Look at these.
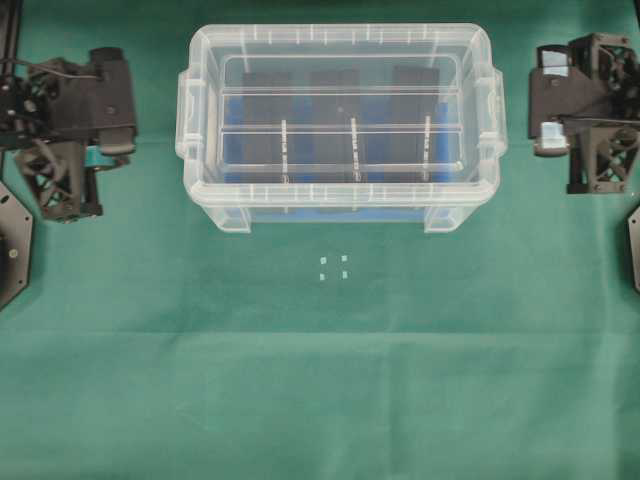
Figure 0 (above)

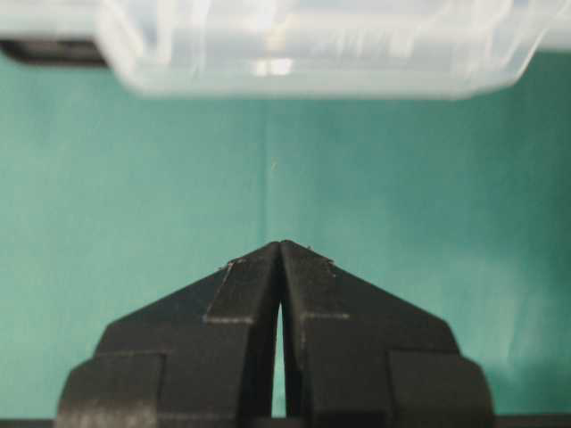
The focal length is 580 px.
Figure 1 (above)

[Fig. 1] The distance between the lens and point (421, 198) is 33 cm.
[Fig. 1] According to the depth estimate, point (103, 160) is 28 cm from the camera.
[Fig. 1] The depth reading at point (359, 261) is 33 cm.
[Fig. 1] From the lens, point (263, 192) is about 31 cm away.
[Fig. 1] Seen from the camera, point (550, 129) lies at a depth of 35 cm.
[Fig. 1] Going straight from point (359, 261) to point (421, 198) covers 5 cm.
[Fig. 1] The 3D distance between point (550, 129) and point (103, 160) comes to 26 cm.
